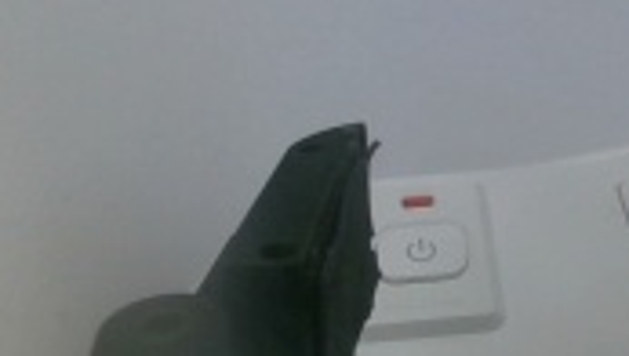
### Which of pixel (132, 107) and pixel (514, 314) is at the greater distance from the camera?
pixel (132, 107)

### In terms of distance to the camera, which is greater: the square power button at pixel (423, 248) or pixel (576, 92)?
pixel (576, 92)

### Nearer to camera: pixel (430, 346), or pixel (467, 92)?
pixel (430, 346)

